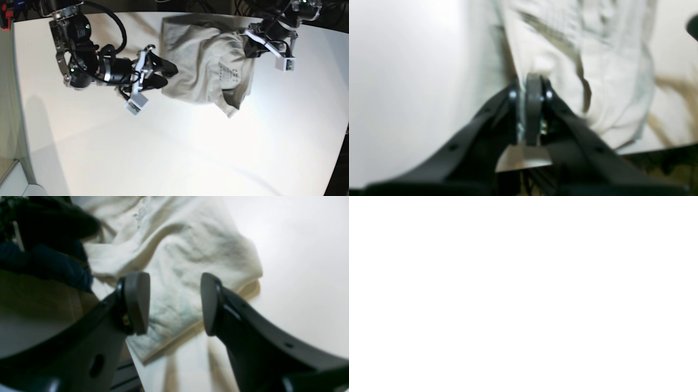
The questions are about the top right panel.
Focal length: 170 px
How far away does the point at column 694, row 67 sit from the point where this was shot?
That's 24.6 cm.

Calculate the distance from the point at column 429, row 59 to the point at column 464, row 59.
Estimated: 2.8 cm.

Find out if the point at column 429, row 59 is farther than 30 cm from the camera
No.

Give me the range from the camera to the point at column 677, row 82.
Roughly 23.5 cm from the viewpoint.

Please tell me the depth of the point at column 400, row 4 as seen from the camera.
It's about 13.3 cm away.

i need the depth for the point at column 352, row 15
About 12.4 cm from the camera.

